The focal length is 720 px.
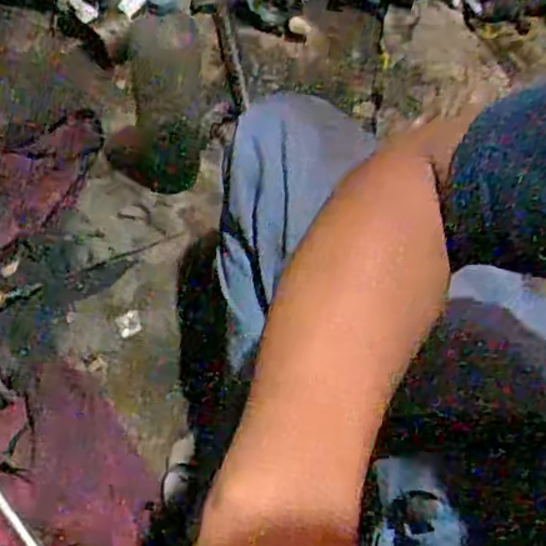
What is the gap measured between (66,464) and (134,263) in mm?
306

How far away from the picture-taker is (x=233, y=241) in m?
0.68

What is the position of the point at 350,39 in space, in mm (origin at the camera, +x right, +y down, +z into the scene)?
(117, -370, 1164)

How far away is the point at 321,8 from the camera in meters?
1.14

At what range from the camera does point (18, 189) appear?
3.127 feet

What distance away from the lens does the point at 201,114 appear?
1068 millimetres

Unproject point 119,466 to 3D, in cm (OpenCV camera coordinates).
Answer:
(-17.4, 21.7, 78.3)

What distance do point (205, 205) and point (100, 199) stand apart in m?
0.15

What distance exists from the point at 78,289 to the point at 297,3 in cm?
57.1

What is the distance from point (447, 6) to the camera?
1.22 metres

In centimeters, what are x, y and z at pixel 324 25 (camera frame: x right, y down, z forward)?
(7.5, -38.7, 114.5)

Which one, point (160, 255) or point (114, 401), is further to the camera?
point (160, 255)

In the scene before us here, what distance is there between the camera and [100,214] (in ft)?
3.22

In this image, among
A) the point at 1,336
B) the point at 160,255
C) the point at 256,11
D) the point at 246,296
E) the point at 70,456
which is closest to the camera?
the point at 246,296

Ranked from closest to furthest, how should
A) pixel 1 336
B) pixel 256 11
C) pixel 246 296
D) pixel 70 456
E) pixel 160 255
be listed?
pixel 246 296 → pixel 70 456 → pixel 1 336 → pixel 160 255 → pixel 256 11

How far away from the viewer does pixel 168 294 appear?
0.94 meters

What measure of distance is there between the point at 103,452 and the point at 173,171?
17.52 inches

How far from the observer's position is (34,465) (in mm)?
737

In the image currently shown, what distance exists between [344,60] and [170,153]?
12.89 inches

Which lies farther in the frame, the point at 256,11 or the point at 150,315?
the point at 256,11

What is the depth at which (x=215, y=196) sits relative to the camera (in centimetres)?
102.3

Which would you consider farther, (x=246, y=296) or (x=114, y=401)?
(x=114, y=401)

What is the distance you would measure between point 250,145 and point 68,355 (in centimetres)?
38.3
